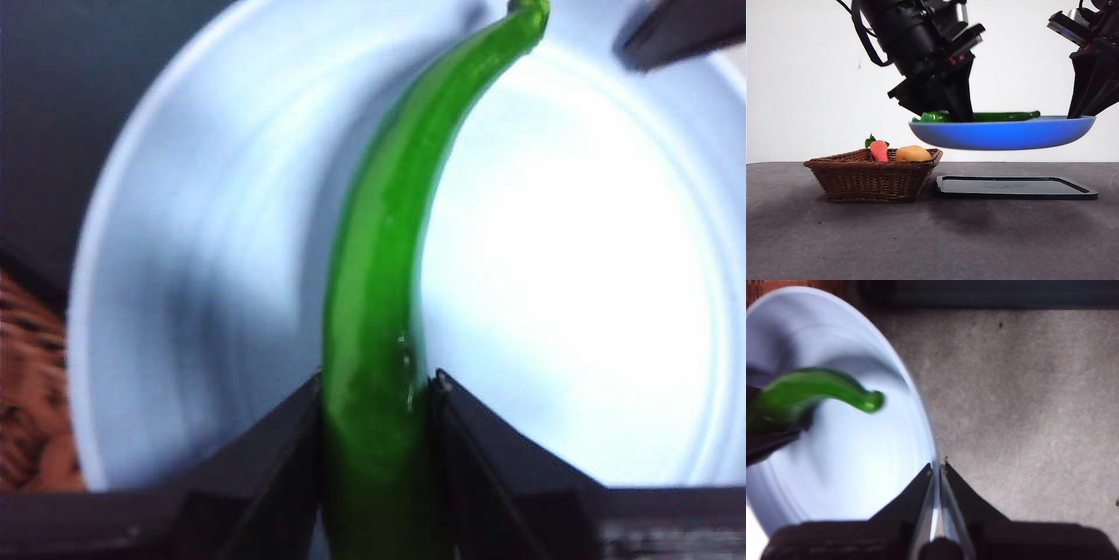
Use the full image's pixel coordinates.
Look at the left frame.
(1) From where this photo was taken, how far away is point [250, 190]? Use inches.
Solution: Approximately 6.3 inches
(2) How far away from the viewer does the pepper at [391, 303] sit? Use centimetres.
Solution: Approximately 11.2 centimetres
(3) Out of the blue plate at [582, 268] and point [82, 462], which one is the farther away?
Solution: The blue plate at [582, 268]
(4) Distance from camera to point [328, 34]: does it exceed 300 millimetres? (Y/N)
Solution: N
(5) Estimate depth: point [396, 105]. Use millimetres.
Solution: Approximately 134 millimetres
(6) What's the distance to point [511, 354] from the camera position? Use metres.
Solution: Approximately 0.180 metres
